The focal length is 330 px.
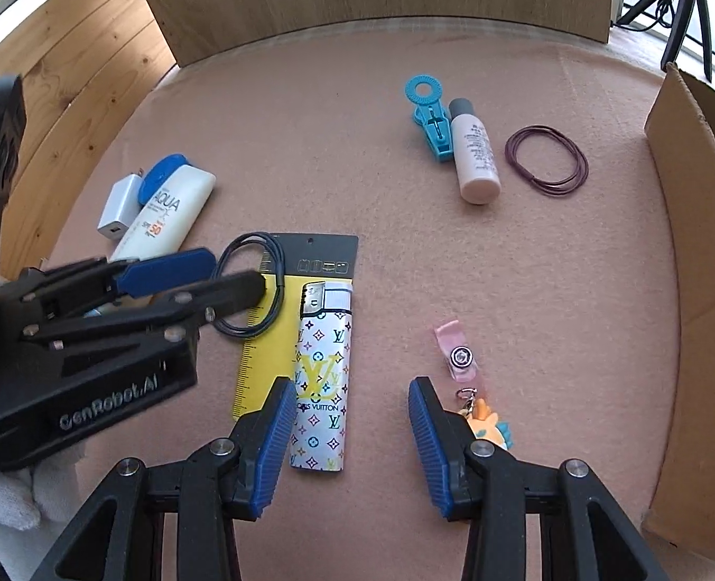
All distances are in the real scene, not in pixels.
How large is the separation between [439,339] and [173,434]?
147 mm

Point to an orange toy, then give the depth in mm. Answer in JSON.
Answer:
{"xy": [483, 426], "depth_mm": 108}

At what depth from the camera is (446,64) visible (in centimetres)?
20.2

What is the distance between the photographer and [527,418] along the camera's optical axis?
0.372 ft

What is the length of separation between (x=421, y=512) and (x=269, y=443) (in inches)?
3.01

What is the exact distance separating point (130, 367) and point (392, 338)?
102 millimetres

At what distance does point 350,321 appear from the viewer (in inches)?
5.46

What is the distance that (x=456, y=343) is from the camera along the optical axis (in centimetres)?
12.9

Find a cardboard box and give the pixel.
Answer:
(704, 278)

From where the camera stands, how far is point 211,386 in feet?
0.492

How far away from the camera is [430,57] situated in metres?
0.210

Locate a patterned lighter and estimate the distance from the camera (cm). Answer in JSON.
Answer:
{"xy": [323, 389], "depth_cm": 12.8}

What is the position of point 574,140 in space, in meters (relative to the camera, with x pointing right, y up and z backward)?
(0.135, 0.095, -0.154)

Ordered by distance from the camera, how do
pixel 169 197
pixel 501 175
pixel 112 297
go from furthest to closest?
pixel 169 197 > pixel 501 175 > pixel 112 297

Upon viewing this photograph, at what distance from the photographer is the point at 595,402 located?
107 mm

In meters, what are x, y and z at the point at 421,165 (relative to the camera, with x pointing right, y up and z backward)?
(0.036, 0.069, -0.169)

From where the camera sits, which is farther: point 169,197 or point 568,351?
point 169,197

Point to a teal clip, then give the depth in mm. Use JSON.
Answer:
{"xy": [429, 120], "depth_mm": 158}

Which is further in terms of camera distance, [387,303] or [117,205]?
[117,205]

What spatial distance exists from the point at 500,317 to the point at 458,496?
0.284ft

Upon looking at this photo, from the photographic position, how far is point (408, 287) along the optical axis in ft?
0.477
